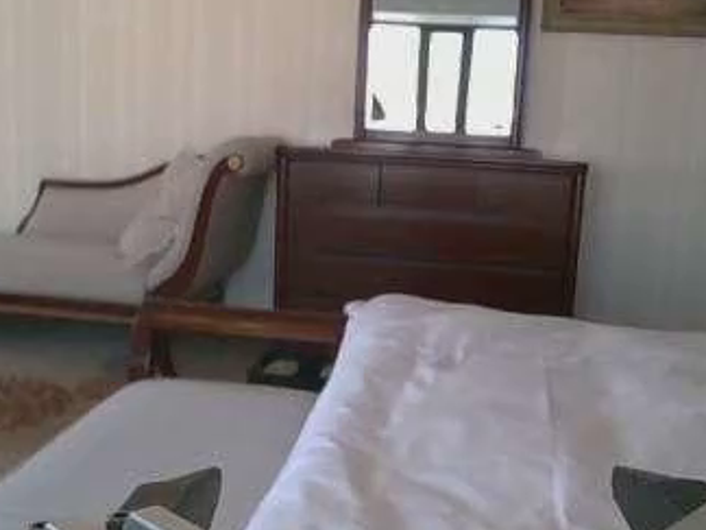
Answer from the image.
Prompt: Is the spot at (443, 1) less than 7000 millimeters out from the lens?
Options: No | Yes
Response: Yes

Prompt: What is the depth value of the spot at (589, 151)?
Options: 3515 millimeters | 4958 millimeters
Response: 3515 millimeters

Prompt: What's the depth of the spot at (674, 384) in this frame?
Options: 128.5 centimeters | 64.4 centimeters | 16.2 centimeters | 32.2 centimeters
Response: 128.5 centimeters

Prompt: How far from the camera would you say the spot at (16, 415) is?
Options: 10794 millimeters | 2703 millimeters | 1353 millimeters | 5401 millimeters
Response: 2703 millimeters

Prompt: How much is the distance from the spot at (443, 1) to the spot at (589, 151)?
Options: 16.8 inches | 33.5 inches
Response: 33.5 inches

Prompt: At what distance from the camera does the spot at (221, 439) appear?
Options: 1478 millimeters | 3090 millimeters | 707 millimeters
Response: 1478 millimeters

